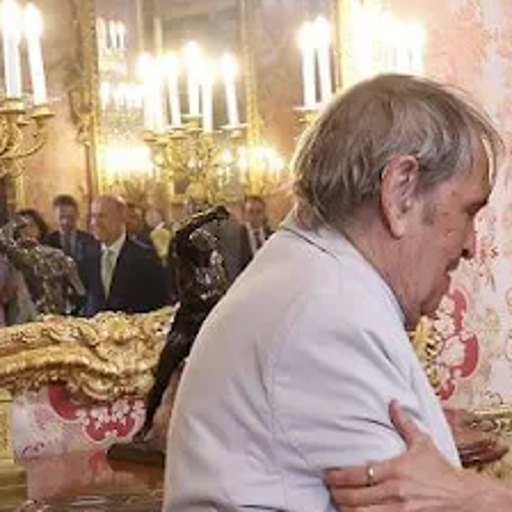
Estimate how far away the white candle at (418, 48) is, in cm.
423.4
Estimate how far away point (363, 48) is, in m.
4.29
